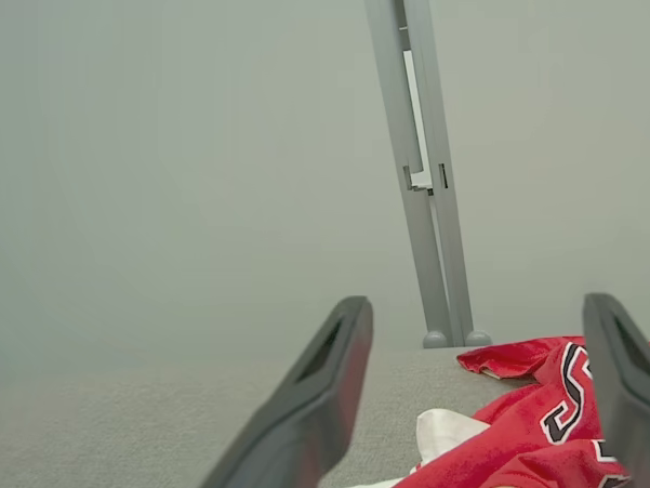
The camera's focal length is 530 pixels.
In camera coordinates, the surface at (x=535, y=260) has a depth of 73.3 centimetres.
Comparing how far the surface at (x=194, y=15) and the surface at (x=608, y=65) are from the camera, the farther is the surface at (x=194, y=15).
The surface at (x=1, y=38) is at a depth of 94.3 centimetres.
